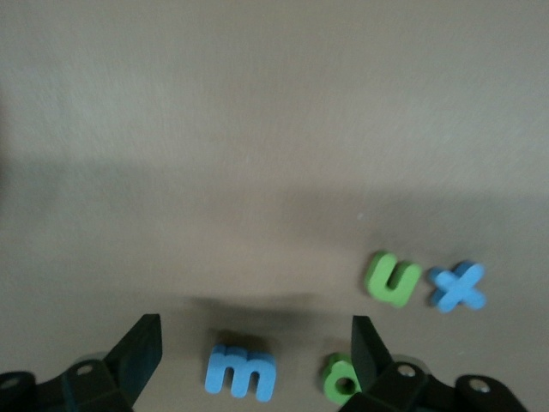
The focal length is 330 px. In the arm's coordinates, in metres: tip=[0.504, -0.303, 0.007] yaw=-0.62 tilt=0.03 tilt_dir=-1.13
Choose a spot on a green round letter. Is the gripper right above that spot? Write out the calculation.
Green round letter: pixel (339, 378)
Where the gripper would land: (257, 323)
Error right in the picture ≈ 0.043 m
Error up in the picture ≈ -0.029 m
Picture right, in the arm's axes = (cos(yaw), sin(yaw)) = (cos(-0.62), sin(-0.62)) = (0.814, -0.581)
Picture up, in the arm's axes = (-sin(yaw), cos(yaw)) = (0.581, 0.814)
Move = error right * picture right + error up * picture up = 0.043 * (0.814, -0.581) + (-0.029) * (0.581, 0.814) = (0.018, -0.049) m
Goal = tip + move = (0.504, -0.303) + (0.018, -0.049) = (0.522, -0.352) m
Distance to move = sqrt(0.018^2 + (-0.049)^2) = 0.052 m
Lined up (within 0.02 m)? 0.052 >= 0.02, so no
